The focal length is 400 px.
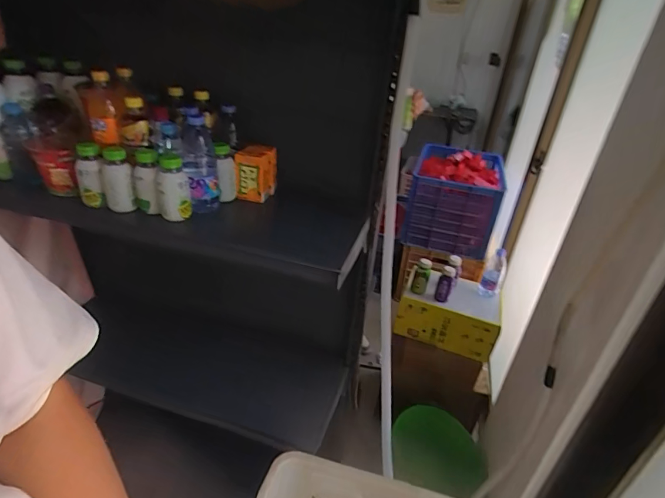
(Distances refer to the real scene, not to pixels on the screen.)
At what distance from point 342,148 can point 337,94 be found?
137 mm

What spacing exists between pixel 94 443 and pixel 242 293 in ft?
2.88

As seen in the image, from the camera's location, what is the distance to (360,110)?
903mm

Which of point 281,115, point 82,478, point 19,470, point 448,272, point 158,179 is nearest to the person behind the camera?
point 19,470

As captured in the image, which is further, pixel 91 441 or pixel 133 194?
pixel 133 194

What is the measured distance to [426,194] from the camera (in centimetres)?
219.0

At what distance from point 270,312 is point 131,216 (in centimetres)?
54.7

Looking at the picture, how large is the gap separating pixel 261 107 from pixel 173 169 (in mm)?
456

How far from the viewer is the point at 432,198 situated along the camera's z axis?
2.20 meters

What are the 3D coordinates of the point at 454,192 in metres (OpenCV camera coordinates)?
(0.641, -0.298, 2.119)

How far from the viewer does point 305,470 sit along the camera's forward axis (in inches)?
27.31

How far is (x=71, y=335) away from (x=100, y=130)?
58.9cm

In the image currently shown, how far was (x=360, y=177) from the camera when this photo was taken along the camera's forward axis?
993mm

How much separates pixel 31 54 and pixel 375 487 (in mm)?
1156

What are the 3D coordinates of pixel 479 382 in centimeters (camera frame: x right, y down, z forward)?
(56.4, 51.2, 154.4)

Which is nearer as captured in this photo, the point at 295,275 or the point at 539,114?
the point at 295,275

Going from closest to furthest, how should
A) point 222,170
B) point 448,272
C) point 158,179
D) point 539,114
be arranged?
point 158,179
point 222,170
point 448,272
point 539,114

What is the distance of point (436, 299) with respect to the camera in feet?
4.93

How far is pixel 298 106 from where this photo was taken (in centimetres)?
102.7

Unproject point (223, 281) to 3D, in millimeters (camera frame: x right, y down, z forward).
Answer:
(-337, 101, 1247)

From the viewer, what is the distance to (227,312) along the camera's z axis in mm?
1271

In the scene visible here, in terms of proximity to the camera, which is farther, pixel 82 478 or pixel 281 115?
pixel 281 115

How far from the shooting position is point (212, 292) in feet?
4.16
